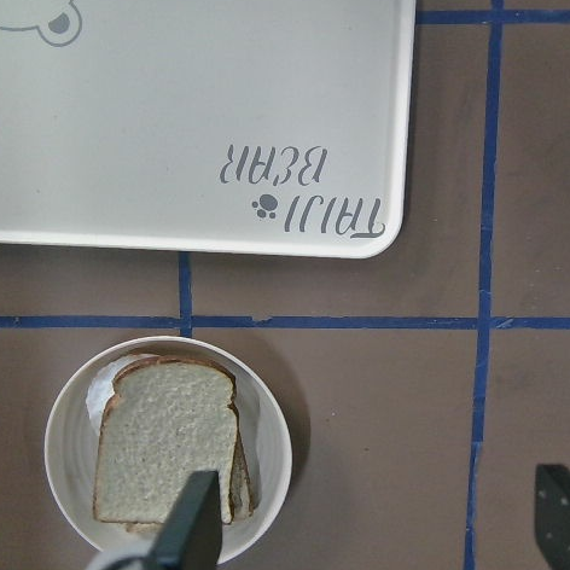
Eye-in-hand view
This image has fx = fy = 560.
### How far do I need to slide sideways to line up with the bread seen at <170, 420>?
left: 13.8 centimeters

### Question for the scene: gripper goes 50 centimeters ahead in its facing direction — is the bread seen at <170, 420> still beyond it? True or false?
false

### left/right distance from the fingertips to the plate seen at <71, 438>
left: 22.7 centimeters

### Compute the distance along the gripper's forward axis from the finger tips to the plate seen at <71, 438>.
around 28.9 centimeters

